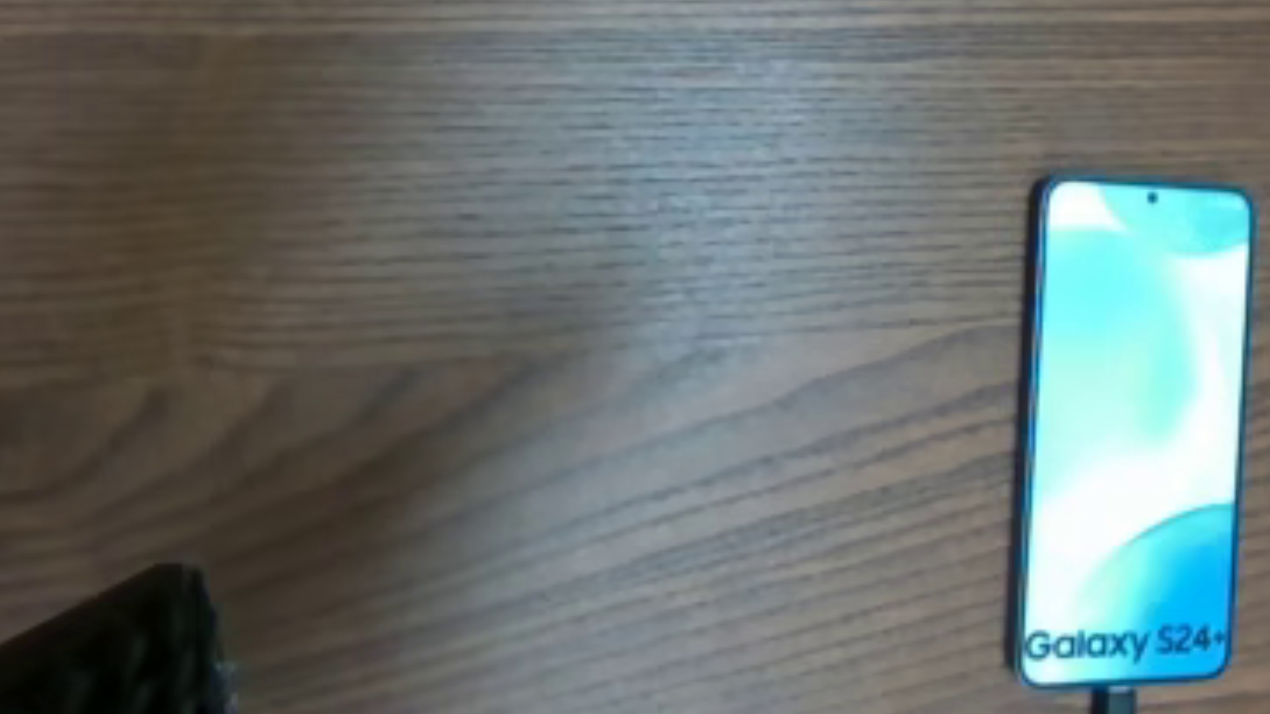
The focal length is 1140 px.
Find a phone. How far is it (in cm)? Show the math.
Pixel: (1138, 309)
Edge pixels: (1120, 683), (1145, 184)
Apparent size = sqrt((1145 - 1120)^2 + (683 - 184)^2) = 500 px
Real size: about 15.6 cm
Distance = focal length * real size / apparent size = 1140 * 15.6 / 500 = 35.6 cm
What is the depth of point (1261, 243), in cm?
37.5
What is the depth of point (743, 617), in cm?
33.1
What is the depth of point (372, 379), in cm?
30.4
